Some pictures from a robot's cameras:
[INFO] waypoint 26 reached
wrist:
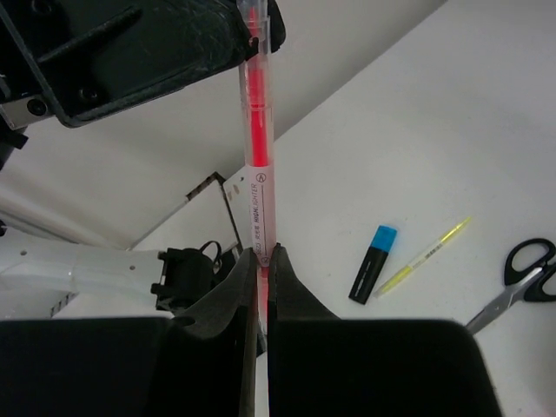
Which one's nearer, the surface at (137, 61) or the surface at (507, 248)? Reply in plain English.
Between the surface at (507, 248) and the surface at (137, 61), the nearer to the camera turns out to be the surface at (137, 61).
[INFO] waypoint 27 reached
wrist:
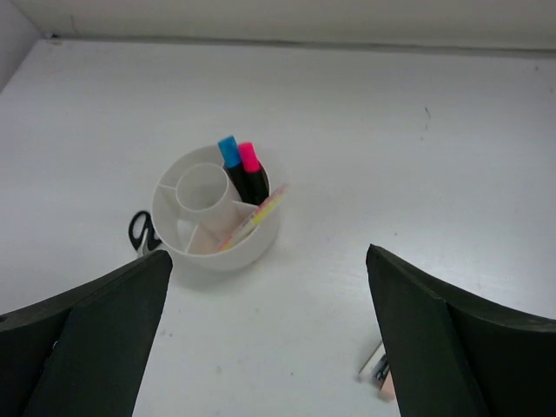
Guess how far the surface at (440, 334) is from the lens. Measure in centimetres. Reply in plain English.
The surface at (440, 334) sits 8.0 cm from the camera.
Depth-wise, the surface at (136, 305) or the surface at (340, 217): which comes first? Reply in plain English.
Between the surface at (136, 305) and the surface at (340, 217), the one closer to the camera is the surface at (136, 305).
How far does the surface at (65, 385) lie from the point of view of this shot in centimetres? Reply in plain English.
The range from the camera to the surface at (65, 385) is 7.7 cm.
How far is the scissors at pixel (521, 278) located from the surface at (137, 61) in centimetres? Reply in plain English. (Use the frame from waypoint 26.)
The vector from the scissors at pixel (521, 278) to the surface at (137, 61) has a length of 38.9 cm.
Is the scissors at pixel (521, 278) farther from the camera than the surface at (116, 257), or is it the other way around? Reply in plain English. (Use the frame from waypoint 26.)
Ranking the scissors at pixel (521, 278) and the surface at (116, 257) by depth, the farther comes out as the surface at (116, 257).
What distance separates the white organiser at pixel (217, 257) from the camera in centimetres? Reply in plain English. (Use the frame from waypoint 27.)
In camera coordinates, the white organiser at pixel (217, 257) has a depth of 38.0 cm.
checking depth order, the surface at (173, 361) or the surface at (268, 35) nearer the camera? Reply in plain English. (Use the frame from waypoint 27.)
Between the surface at (173, 361) and the surface at (268, 35), the one that comes first in depth is the surface at (173, 361).
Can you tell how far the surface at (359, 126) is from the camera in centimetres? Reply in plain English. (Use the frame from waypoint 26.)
The depth at the surface at (359, 126) is 58.1 cm.
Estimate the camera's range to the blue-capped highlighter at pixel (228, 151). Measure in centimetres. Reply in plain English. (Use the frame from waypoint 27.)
From the lens, the blue-capped highlighter at pixel (228, 151) is about 41.0 cm away.
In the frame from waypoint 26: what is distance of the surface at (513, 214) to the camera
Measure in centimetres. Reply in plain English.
The camera is separated from the surface at (513, 214) by 37.9 cm.
